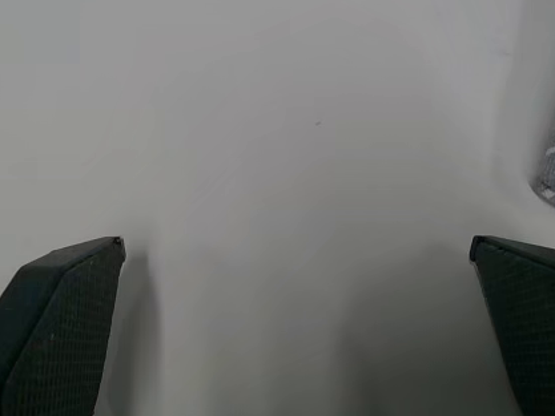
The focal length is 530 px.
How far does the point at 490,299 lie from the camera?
0.316ft

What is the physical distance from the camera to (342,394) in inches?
3.70

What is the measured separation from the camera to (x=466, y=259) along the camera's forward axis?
10.7cm

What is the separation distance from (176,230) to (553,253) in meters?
0.073

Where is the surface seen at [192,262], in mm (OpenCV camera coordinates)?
(-18, 12, 111)

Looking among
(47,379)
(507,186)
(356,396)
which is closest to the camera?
(47,379)

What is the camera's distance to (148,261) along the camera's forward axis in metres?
0.112

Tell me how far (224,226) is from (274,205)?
12mm

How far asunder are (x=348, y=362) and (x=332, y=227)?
0.029 meters

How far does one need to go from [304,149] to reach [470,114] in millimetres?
41

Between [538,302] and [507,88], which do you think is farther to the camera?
[507,88]

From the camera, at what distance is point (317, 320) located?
0.335 ft

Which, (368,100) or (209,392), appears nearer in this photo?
(209,392)

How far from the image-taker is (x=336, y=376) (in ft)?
0.314

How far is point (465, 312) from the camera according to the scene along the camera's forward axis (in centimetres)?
10.1

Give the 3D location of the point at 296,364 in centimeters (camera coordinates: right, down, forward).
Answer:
(0.3, 2.9, 9.8)

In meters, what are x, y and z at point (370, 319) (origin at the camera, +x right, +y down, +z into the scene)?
(0.018, 0.021, 0.101)

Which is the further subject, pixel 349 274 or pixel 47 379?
pixel 349 274

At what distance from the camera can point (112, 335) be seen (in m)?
0.103

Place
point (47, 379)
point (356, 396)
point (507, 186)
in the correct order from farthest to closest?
point (507, 186) > point (356, 396) > point (47, 379)

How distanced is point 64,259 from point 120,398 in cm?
3.3

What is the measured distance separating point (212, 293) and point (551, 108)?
91 mm

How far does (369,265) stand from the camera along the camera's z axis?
0.108 m
